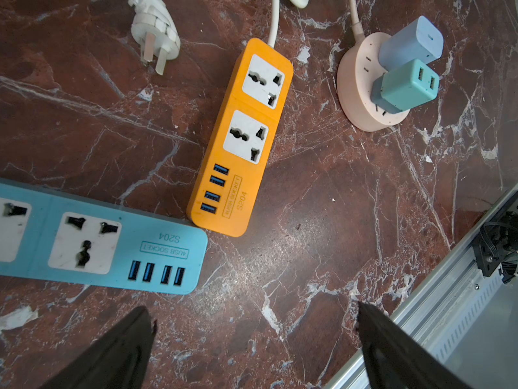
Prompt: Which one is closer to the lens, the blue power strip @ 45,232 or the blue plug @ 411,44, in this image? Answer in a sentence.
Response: For the blue power strip @ 45,232 versus the blue plug @ 411,44, closer to the camera is the blue power strip.

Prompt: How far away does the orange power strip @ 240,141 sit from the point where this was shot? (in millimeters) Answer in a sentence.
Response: The orange power strip @ 240,141 appears at a camera distance of 184 millimeters.

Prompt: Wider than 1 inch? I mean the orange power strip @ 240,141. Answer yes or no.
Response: yes

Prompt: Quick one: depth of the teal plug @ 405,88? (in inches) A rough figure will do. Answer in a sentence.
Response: Seen from the camera, the teal plug @ 405,88 lies at a depth of 8 inches.

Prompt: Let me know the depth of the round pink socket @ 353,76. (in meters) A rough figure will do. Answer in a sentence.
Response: The round pink socket @ 353,76 is at a depth of 0.24 meters.

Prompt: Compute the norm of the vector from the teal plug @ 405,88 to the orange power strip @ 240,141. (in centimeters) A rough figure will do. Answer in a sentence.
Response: The 3D distance between the teal plug @ 405,88 and the orange power strip @ 240,141 comes to 17 centimeters.

